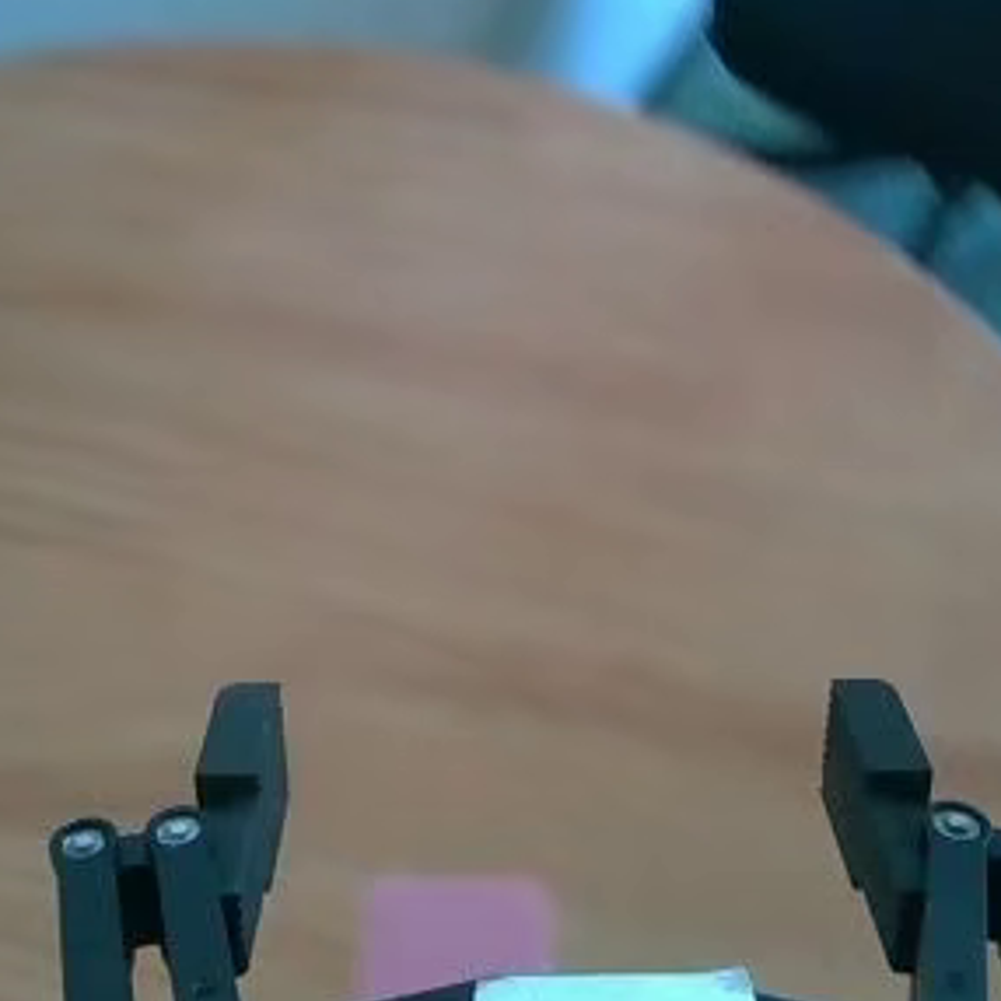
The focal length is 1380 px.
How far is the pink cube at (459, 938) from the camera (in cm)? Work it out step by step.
Actual size ≈ 4.3 cm
Edges: (362, 938), (554, 938)
Size in pixels = 554 − 362 = 192 px
Distance from the camera = focal length × actual size ÷ size in pixels = 1380 × 4.3 ÷ 192 = 30.9 cm
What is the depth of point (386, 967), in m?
0.302
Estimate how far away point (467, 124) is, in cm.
48.7
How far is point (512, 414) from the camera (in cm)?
40.3
